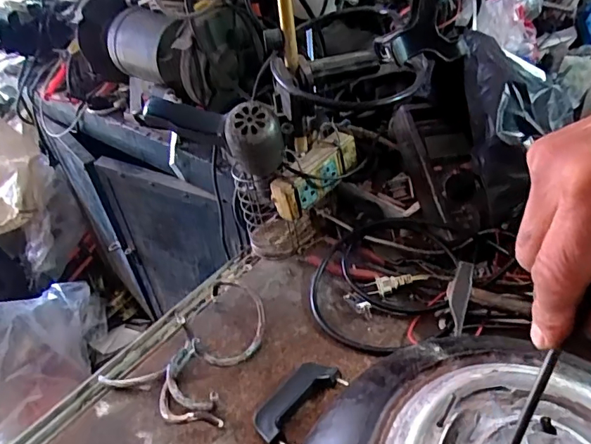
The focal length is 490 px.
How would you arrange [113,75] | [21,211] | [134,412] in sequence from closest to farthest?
[134,412], [113,75], [21,211]

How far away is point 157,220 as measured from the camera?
1.072 m

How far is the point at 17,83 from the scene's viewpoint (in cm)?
138.6

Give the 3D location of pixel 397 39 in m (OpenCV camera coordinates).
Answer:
(0.093, -0.167, 0.447)

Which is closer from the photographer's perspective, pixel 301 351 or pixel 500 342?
pixel 500 342

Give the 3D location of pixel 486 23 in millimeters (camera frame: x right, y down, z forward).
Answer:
(297, -308, 761)

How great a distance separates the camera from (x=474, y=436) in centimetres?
33.4

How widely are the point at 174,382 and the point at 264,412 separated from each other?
109 millimetres

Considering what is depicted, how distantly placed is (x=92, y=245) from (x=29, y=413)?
0.549 metres

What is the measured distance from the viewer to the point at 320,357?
553 mm

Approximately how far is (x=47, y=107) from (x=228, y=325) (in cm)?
96.2

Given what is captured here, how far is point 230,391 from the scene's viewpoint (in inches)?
21.08

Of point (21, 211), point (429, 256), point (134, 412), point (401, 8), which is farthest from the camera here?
point (21, 211)

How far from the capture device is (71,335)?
1.457 metres

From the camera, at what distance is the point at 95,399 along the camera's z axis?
1.834 ft

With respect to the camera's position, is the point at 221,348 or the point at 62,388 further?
the point at 62,388

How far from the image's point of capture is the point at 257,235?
0.700 meters

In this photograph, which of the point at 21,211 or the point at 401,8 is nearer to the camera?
the point at 401,8

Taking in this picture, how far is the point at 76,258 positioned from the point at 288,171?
1.302 metres

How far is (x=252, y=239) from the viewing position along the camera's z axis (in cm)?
69.3

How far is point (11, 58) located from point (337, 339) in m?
1.274

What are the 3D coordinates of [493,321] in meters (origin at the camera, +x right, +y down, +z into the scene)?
(0.227, 0.114, 0.565)

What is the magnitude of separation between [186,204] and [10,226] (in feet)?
2.830
